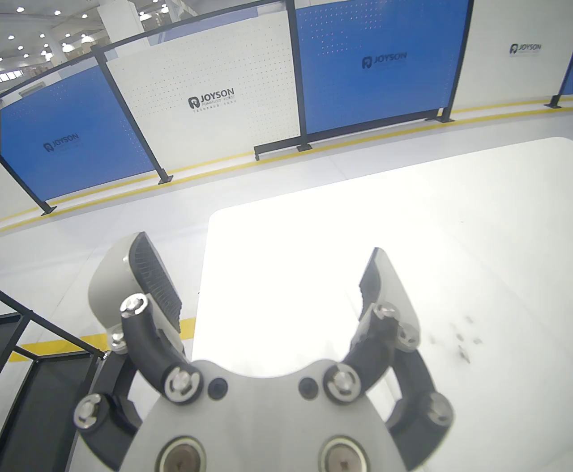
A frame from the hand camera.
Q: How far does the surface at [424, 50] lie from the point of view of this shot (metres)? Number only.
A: 1.65
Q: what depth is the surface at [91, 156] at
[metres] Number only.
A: 2.01
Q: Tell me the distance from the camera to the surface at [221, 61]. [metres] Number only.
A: 1.63
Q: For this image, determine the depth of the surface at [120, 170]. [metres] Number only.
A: 2.15
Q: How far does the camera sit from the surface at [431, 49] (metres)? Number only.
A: 1.65
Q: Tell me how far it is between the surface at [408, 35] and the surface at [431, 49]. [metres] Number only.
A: 0.26
